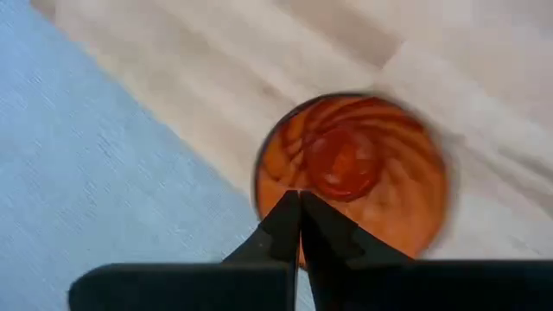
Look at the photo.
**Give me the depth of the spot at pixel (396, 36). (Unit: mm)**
214 mm.

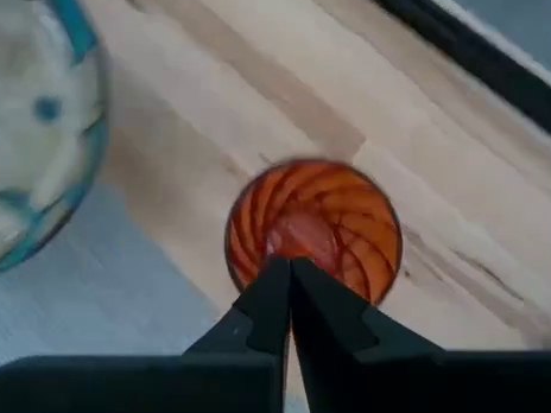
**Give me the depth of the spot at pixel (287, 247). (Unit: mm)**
201 mm.

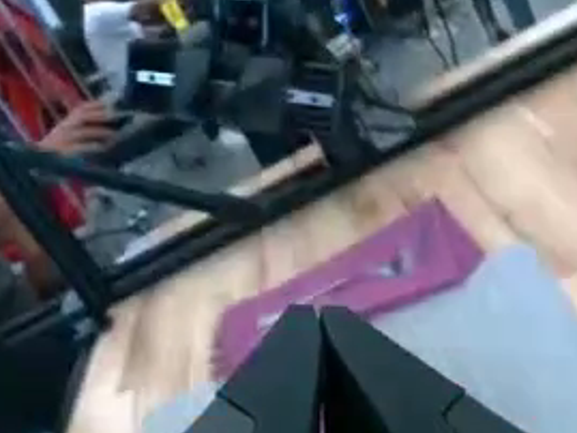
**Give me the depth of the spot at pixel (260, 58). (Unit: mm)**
574 mm.

